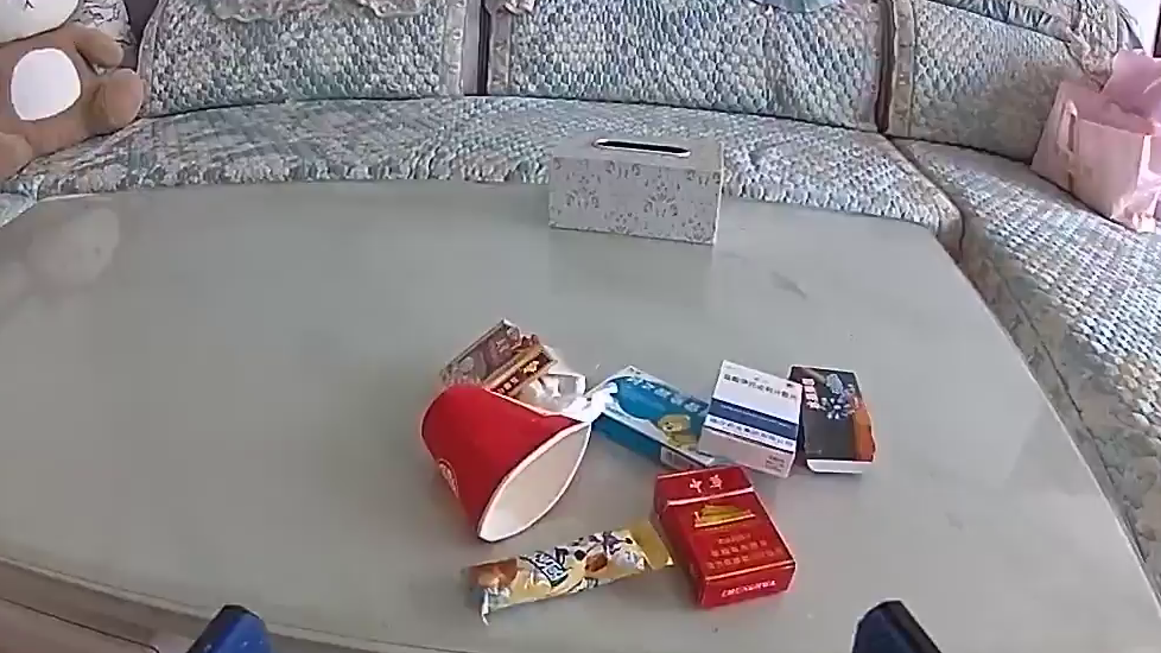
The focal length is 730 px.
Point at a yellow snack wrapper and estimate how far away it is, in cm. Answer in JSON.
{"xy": [568, 570], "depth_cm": 38.4}
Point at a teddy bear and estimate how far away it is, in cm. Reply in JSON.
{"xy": [33, 43], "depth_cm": 130.9}
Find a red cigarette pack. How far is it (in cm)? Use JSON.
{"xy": [721, 538], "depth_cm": 40.1}
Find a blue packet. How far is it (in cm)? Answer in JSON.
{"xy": [647, 419], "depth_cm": 49.2}
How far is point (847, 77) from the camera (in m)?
1.468
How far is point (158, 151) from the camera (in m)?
1.316
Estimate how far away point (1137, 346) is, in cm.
75.3
